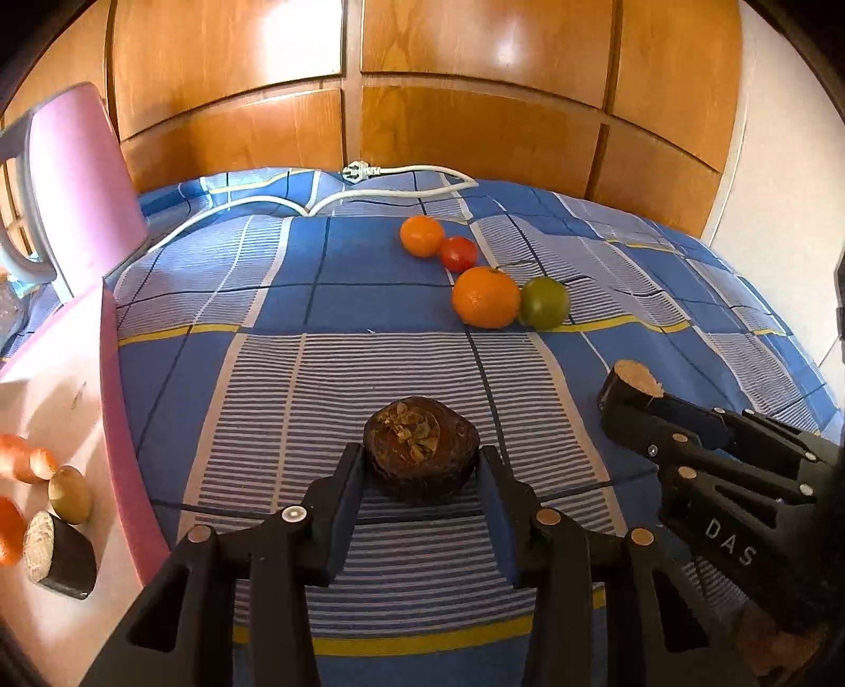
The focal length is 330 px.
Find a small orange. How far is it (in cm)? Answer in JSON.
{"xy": [485, 296], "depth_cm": 17.3}
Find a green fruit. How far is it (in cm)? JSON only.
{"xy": [544, 308], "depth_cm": 17.9}
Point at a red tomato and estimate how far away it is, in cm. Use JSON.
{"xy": [459, 253], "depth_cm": 22.2}
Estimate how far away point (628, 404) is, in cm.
13.1
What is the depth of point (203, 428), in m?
0.123
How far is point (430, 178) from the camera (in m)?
0.347
